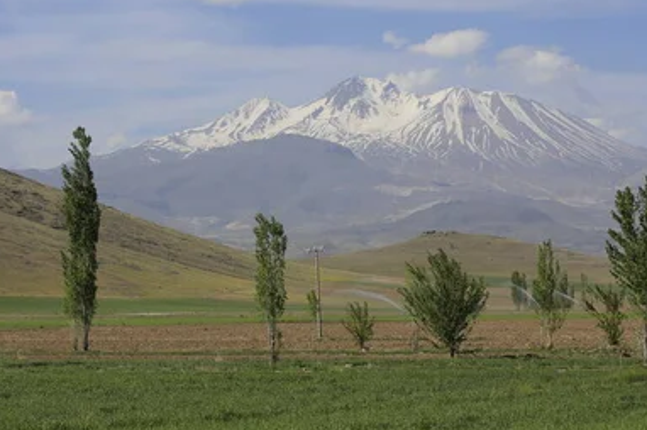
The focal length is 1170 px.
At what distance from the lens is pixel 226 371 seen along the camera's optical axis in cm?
5621

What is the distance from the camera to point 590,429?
3158cm

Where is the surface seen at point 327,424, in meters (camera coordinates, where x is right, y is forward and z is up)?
(0.12, 33.74, -5.98)

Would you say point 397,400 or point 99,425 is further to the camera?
point 397,400

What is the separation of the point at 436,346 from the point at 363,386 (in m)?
28.9

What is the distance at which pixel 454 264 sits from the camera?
74097mm

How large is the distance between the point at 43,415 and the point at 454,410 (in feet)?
42.1

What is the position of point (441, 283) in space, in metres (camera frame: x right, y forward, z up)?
(7.28, 72.80, -4.24)

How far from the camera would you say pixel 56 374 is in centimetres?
5326

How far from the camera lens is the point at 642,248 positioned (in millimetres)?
64963

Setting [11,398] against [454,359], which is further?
[454,359]

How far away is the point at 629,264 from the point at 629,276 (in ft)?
2.17

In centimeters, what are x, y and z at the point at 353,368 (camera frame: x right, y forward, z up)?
(148, 5911, -769)

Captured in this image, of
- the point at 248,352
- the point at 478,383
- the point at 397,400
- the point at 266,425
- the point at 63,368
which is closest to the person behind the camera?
the point at 266,425

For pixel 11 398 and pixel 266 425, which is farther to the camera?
pixel 11 398

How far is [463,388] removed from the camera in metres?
45.7

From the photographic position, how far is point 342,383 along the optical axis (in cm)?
4838

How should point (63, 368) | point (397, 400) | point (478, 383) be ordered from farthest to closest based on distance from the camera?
point (63, 368) > point (478, 383) > point (397, 400)

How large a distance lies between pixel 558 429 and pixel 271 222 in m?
44.4

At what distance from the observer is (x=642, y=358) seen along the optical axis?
6540cm

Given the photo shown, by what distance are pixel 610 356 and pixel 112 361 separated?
1152 inches

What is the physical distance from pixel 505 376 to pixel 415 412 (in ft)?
52.0

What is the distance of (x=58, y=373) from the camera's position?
54793mm
